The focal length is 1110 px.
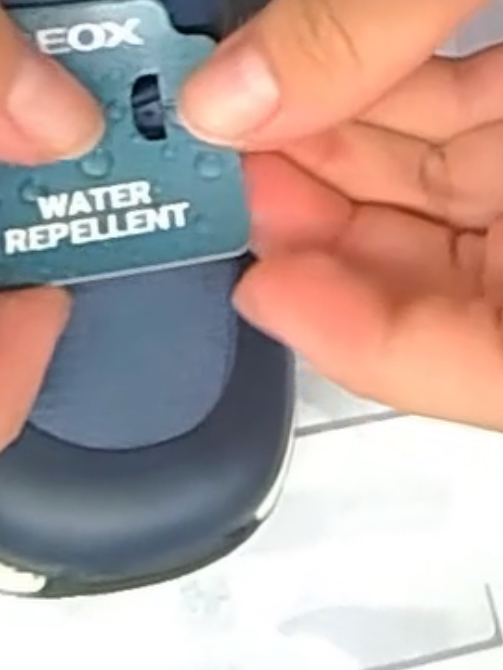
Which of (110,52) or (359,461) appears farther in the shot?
(359,461)

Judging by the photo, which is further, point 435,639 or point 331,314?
point 435,639

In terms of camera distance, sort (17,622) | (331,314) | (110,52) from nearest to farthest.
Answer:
1. (331,314)
2. (110,52)
3. (17,622)

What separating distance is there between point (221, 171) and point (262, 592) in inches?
3.22

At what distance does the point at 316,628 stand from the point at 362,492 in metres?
0.025

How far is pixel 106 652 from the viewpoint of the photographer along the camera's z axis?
19.4 centimetres

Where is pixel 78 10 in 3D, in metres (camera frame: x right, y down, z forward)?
(-0.024, -0.046, 0.157)

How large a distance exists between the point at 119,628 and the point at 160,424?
0.049 meters

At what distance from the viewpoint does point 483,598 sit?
20.0 cm

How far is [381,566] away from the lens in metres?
0.202

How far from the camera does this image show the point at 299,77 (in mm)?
144

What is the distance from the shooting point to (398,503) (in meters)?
0.205

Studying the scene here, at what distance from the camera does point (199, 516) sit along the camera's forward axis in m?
0.167

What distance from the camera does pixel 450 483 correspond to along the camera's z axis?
0.206m

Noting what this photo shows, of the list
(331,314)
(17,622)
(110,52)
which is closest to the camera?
(331,314)

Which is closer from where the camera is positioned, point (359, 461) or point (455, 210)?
point (455, 210)

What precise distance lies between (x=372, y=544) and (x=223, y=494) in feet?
0.153

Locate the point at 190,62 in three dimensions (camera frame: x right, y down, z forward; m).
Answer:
(-0.009, -0.039, 0.159)

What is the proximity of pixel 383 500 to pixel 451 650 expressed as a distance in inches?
1.11

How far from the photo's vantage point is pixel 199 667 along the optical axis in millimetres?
196

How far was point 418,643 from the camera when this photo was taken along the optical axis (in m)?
0.198

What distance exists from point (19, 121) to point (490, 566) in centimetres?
11.5

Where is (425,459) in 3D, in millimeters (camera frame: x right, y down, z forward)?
(33, 23, 207)
